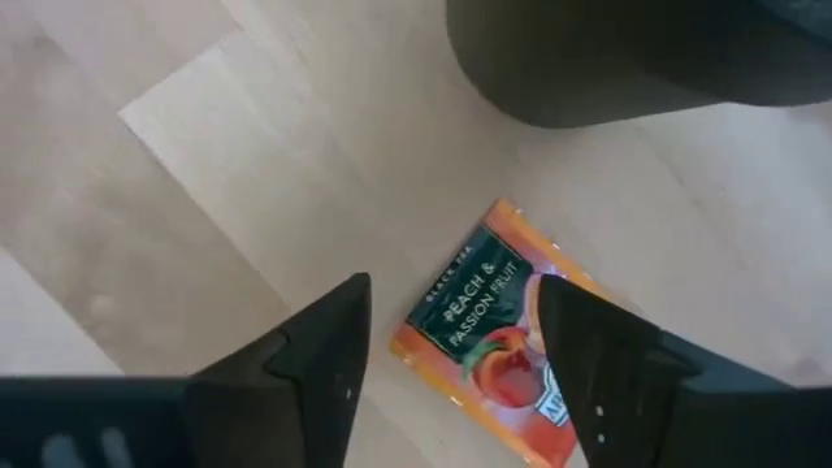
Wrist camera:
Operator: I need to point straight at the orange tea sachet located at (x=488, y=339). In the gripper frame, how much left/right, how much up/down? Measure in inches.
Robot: Shift 0.6 in to the right and 1.2 in down.
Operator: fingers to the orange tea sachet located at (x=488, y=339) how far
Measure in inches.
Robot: Close to 1.6 in.
